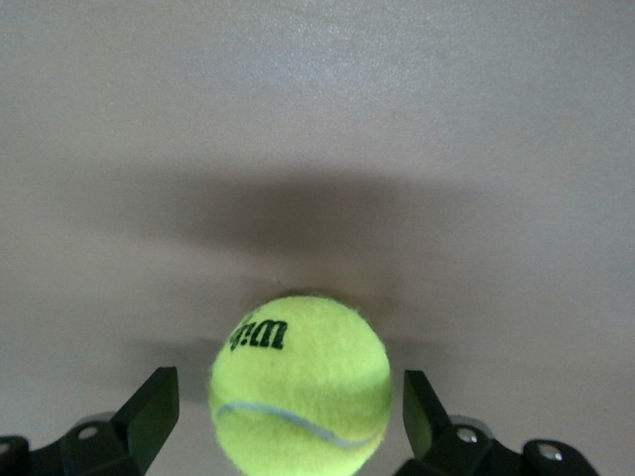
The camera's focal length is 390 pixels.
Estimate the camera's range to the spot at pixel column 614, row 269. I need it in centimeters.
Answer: Approx. 16.1 centimeters
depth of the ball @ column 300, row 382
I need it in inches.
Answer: Approx. 4.6 inches
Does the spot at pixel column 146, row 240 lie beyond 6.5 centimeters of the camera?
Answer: Yes
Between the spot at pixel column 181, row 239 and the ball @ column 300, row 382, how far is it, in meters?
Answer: Approx. 0.082 meters
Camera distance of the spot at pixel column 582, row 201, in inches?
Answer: Approx. 6.0 inches
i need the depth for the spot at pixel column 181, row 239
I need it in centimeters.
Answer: Approx. 16.2 centimeters
